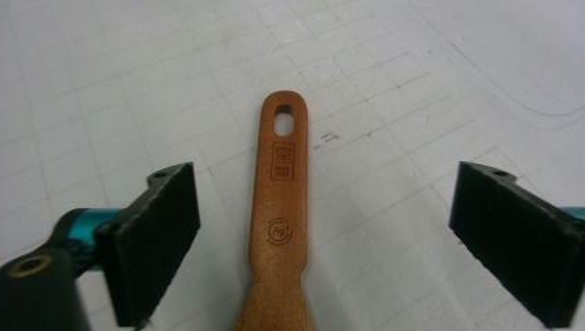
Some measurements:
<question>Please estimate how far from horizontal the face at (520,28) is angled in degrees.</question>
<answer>0</answer>
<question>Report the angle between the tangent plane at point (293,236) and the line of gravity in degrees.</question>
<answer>88</answer>
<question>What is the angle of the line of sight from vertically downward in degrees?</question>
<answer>26</answer>
